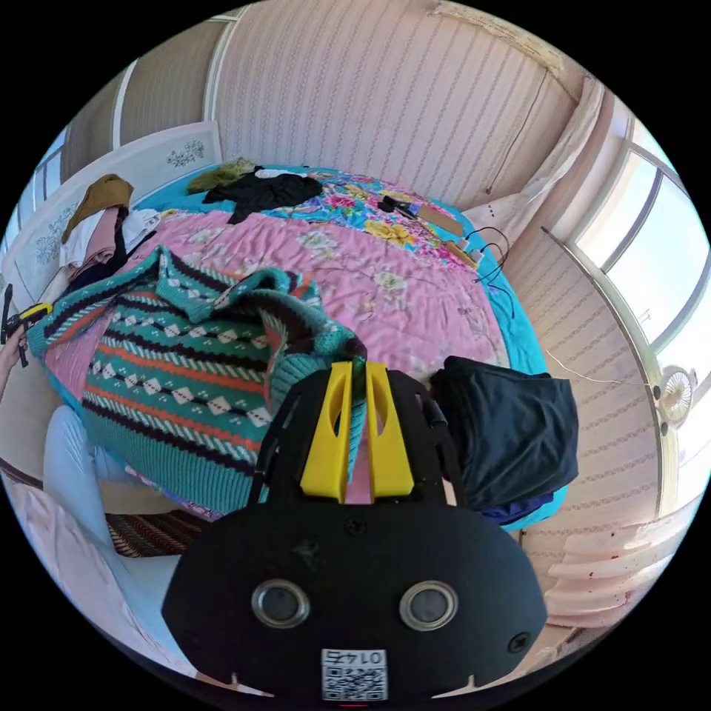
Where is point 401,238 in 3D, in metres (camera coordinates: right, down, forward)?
(0.192, -0.524, 0.777)

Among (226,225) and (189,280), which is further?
(226,225)

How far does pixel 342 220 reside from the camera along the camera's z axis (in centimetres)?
74.3

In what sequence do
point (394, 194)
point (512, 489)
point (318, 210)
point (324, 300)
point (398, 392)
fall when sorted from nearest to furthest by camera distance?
point (398, 392), point (512, 489), point (324, 300), point (318, 210), point (394, 194)

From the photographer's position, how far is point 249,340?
363mm

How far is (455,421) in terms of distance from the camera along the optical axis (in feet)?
0.94

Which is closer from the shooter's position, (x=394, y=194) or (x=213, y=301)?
(x=213, y=301)

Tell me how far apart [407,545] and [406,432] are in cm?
4.2

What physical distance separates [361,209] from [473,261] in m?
0.58

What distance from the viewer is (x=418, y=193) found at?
4.412ft

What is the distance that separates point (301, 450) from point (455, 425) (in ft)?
0.92

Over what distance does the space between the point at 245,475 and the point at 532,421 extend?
1.496 feet

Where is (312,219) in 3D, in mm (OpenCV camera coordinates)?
(-171, -567, 707)

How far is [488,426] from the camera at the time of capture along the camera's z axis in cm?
26.2

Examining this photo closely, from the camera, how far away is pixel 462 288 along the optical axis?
26.80 inches

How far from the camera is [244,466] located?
0.26 metres

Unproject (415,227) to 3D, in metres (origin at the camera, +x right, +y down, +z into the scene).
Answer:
(0.292, -0.670, 0.883)

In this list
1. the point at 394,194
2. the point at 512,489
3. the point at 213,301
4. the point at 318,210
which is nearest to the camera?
the point at 512,489

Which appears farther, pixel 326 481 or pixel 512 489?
pixel 512 489

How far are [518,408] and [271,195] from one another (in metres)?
1.16

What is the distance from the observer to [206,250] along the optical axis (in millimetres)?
500

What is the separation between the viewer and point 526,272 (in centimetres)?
121.4
